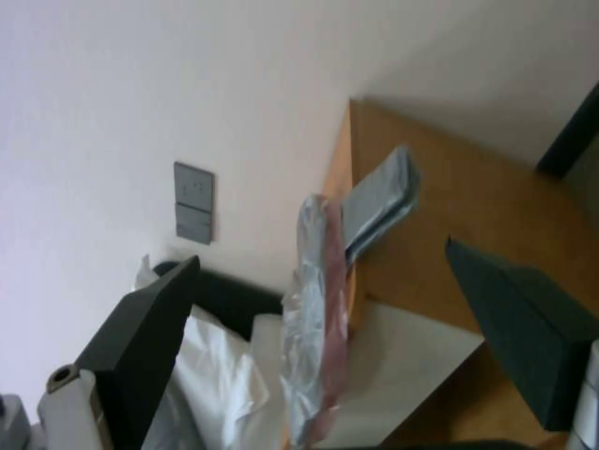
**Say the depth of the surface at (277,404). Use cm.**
71.0 cm

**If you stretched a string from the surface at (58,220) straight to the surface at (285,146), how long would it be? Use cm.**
65.4 cm

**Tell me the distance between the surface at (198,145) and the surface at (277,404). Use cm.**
48.0 cm

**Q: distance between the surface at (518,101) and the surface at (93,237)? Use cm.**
103.7 cm

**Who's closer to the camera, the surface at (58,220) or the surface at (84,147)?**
the surface at (84,147)

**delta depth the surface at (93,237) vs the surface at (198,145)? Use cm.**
17.0 cm

